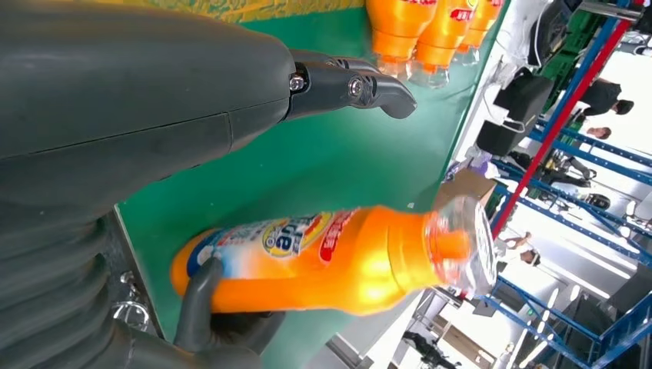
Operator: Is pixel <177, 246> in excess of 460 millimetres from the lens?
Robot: No
